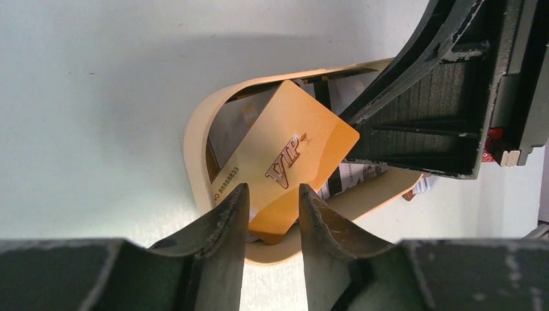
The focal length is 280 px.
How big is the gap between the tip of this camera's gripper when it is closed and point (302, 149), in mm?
29

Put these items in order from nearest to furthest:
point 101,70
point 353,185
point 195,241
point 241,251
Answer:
point 195,241 < point 241,251 < point 101,70 < point 353,185

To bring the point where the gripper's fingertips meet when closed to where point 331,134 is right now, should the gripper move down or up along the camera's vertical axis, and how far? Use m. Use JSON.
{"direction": "up", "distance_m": 0.030}

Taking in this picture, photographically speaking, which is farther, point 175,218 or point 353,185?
point 353,185

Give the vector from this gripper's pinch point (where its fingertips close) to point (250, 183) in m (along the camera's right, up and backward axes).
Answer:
(-0.013, 0.002, -0.012)

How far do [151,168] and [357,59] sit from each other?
0.596ft

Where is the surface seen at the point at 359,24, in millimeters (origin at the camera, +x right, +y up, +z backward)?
(69, 110, -229)

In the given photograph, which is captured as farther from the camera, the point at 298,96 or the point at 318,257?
the point at 298,96

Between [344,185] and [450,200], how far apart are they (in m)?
0.212

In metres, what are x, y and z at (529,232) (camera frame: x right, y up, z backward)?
(0.491, -0.148, -0.534)

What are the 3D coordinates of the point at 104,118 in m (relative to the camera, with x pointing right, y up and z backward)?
(-0.086, 0.019, -0.139)

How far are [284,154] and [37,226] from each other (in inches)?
4.94

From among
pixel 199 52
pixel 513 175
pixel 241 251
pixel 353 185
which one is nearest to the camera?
pixel 241 251

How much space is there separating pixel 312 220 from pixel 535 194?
0.652m

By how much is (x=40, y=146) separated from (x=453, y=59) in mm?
194

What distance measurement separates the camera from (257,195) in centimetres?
16.4

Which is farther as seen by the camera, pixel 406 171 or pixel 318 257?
pixel 406 171

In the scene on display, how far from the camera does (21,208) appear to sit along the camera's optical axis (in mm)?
126

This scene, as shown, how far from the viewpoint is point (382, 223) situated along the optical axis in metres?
0.276

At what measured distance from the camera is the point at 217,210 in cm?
10.4

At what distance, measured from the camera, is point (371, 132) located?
0.516ft

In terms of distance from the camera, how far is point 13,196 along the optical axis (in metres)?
0.124

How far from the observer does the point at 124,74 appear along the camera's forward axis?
0.142 m

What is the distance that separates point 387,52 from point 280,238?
0.636ft

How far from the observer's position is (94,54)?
0.134 m

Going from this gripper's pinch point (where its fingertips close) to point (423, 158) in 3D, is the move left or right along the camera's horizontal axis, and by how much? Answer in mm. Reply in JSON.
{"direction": "right", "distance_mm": 84}

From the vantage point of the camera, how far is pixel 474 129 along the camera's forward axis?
0.133 m
